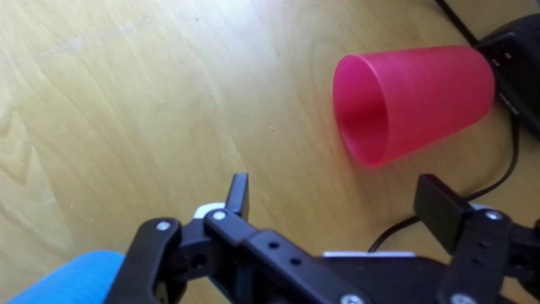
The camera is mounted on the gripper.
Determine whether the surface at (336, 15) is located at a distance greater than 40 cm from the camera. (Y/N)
N
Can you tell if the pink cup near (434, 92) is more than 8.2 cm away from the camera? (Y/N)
Y
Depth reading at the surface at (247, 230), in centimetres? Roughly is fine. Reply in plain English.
The image puts the surface at (247, 230) at a depth of 10 cm.
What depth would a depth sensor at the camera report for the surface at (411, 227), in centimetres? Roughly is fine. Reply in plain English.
Along the camera's viewing axis, the surface at (411, 227) is 24 cm out.
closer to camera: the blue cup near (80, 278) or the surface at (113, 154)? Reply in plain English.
In the comparison between the blue cup near (80, 278) and the surface at (113, 154), the closer to the camera is the blue cup near (80, 278).
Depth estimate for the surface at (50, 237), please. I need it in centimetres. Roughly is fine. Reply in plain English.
The camera is separated from the surface at (50, 237) by 23 cm.
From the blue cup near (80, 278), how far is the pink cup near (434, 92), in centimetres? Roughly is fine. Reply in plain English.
The straight-line distance between the blue cup near (80, 278) and the pink cup near (434, 92) is 24 cm.
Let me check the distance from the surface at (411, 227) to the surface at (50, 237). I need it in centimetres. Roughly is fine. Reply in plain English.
A straight line from the surface at (411, 227) to the surface at (50, 237) would be 27 cm long.
